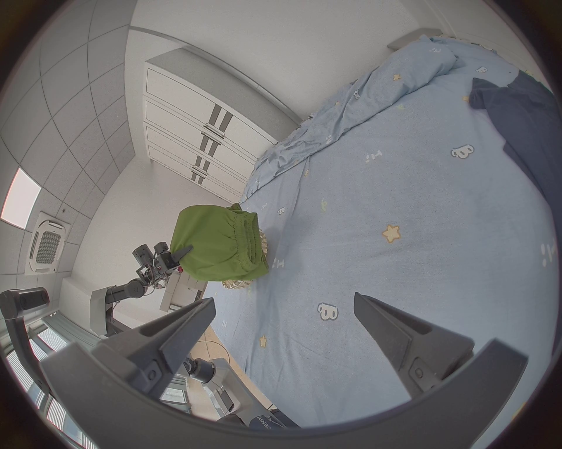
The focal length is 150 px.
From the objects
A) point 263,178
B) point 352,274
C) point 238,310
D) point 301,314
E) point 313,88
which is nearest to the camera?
point 352,274

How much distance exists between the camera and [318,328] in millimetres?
276

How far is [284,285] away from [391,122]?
0.60m

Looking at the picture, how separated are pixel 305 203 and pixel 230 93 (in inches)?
52.58

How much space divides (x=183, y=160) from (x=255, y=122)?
50.09 inches

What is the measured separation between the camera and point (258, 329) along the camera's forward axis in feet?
1.36

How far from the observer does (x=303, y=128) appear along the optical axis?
88.0 centimetres

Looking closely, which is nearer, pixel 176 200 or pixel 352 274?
pixel 352 274

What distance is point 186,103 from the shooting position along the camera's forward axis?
3.361 ft

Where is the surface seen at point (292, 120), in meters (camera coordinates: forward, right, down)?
(1.476, 0.132, -1.161)

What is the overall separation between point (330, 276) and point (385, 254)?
0.13 metres

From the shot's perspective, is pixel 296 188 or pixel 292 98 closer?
pixel 296 188

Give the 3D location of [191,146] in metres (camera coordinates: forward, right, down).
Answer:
(1.513, -1.052, -0.934)

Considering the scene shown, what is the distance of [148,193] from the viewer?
2740 mm

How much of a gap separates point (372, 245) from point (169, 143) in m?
2.29

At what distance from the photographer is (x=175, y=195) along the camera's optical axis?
305.3 centimetres

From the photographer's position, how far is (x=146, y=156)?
8.645ft

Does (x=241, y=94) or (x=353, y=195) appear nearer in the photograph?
(x=353, y=195)

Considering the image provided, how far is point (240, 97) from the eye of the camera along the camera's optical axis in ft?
3.67

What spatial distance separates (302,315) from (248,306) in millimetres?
268

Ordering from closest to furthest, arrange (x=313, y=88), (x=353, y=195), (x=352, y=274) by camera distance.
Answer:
(x=352, y=274) → (x=353, y=195) → (x=313, y=88)

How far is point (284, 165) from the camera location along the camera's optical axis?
33.06 inches

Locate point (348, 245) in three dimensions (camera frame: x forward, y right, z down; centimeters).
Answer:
(31.9, 15.1, 4.6)
